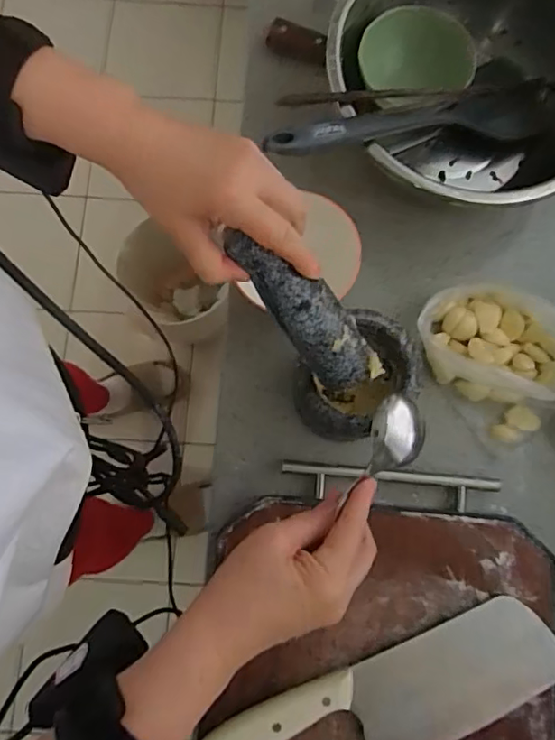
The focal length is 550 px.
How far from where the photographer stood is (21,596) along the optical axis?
38.2 centimetres

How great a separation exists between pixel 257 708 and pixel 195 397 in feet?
2.826

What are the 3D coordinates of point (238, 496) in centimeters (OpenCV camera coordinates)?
(-3.5, 11.4, 51.0)

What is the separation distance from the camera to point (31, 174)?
0.362 metres

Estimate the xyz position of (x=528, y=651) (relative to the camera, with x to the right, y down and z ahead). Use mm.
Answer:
(208, 231, 466)

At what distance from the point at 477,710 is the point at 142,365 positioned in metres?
0.965

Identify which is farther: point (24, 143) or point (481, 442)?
point (481, 442)

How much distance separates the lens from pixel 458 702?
0.460 metres

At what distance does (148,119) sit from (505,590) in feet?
1.502

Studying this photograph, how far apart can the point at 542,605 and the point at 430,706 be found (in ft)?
0.413

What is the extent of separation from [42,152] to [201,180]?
108 millimetres

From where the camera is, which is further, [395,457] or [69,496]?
[395,457]

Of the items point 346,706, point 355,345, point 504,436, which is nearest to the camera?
point 355,345

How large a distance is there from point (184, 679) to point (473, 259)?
45.5 cm

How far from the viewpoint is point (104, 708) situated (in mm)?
306

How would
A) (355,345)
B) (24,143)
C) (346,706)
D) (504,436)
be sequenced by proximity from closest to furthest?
(24,143) → (355,345) → (346,706) → (504,436)

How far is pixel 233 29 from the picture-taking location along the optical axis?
1491mm

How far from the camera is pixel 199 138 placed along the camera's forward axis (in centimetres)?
32.3

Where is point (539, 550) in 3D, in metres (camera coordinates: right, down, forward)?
(0.228, 0.156, 0.486)

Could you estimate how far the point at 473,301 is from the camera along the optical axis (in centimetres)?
52.5

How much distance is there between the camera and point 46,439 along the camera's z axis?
31.9 cm

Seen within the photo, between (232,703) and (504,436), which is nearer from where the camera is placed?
(232,703)

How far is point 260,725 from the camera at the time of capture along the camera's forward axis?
1.465ft
